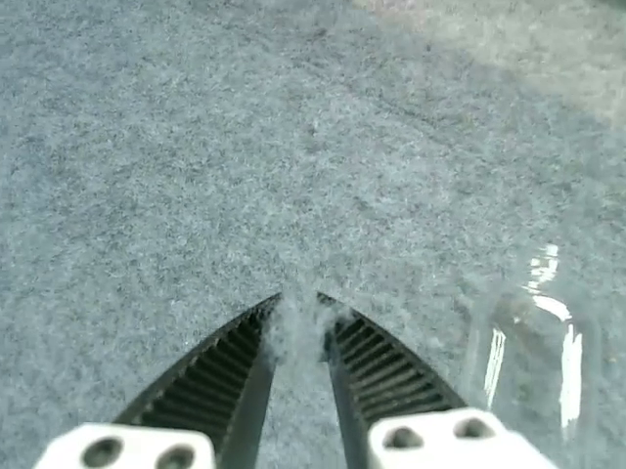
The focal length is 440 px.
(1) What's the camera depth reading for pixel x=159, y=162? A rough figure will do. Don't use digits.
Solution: twenty-three centimetres
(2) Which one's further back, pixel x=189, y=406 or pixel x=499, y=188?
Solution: pixel x=499, y=188
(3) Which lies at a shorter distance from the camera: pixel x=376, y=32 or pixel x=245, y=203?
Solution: pixel x=245, y=203
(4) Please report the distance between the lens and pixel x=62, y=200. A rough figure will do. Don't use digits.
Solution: twenty-three centimetres
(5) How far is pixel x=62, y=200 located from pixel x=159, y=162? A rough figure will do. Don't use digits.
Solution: five centimetres
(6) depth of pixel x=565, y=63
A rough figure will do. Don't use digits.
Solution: twenty-four centimetres
